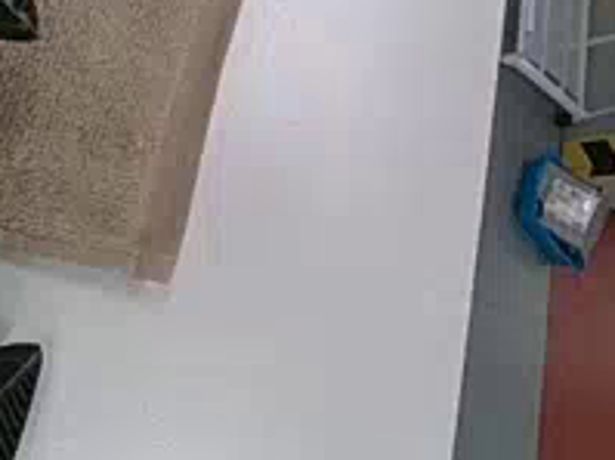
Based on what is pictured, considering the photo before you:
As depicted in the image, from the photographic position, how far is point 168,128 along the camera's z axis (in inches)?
8.62

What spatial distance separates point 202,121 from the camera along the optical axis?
0.223 metres

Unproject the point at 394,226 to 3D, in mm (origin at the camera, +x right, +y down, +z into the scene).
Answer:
(37, -2, 293)

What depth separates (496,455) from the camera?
1.746 metres

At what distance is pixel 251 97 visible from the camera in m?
0.247

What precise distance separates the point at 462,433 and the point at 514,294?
0.426 meters

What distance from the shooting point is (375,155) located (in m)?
0.288

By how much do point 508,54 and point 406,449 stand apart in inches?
68.19

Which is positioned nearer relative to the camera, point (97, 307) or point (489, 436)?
point (97, 307)

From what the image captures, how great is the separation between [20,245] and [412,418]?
7.11 inches

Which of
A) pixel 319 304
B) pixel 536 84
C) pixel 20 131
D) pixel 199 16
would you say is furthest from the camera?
pixel 536 84

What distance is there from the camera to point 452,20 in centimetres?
33.2

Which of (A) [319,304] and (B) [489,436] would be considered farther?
(B) [489,436]

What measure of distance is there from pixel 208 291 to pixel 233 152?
5.0 cm

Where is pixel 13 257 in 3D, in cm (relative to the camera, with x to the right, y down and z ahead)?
(-8.2, 0.8, 18.7)

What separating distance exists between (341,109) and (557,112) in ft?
6.540

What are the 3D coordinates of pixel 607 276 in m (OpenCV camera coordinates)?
(1.004, 0.153, 2.273)

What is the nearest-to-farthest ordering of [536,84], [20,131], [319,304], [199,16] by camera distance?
[20,131]
[199,16]
[319,304]
[536,84]

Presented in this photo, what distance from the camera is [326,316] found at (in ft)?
0.864

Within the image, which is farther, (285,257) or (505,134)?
(505,134)

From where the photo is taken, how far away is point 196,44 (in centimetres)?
22.7

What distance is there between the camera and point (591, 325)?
2166 mm

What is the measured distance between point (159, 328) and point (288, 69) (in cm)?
11.1
